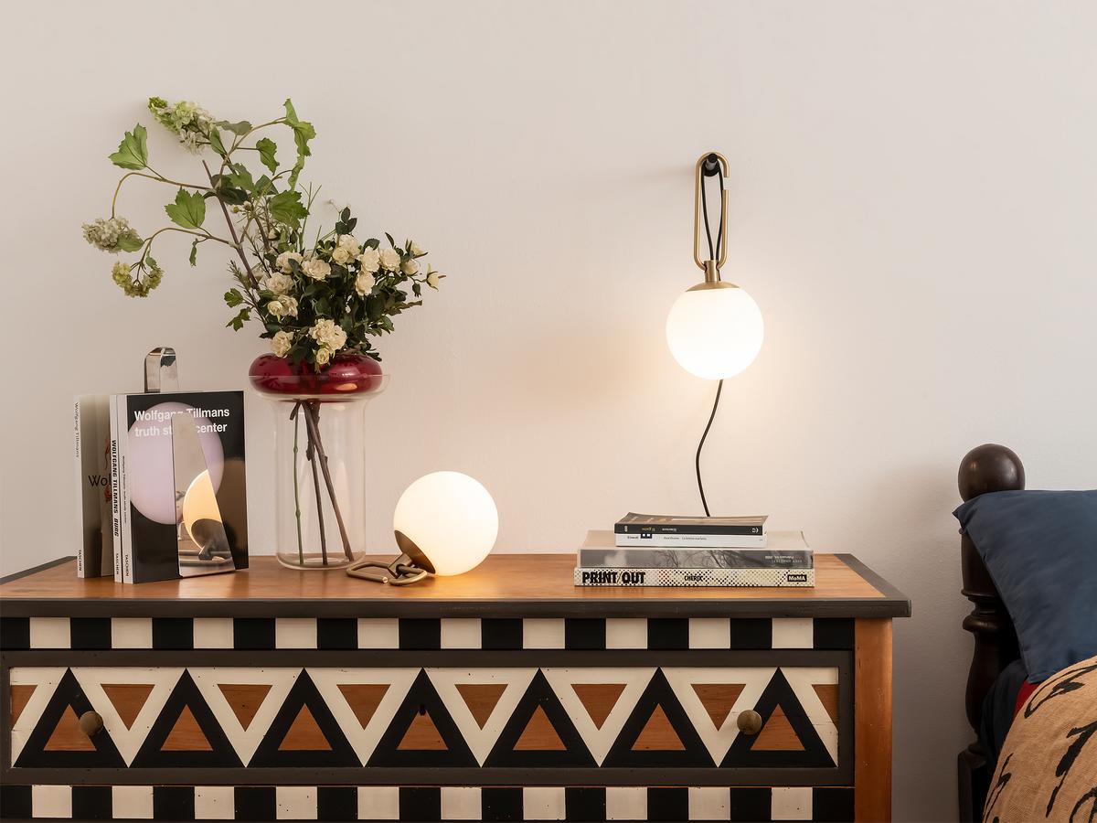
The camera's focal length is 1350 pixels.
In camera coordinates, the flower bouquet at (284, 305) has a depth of 1.7 m.
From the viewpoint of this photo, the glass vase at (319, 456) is 1.8 m away.
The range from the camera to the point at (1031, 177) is 1.9 m.
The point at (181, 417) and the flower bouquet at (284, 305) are 0.2 m apart.
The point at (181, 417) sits 1.7 m from the camera.
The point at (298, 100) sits 1.9 m from the camera.
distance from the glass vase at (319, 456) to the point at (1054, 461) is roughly 1.0 m
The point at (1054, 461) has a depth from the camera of 1.9 m.
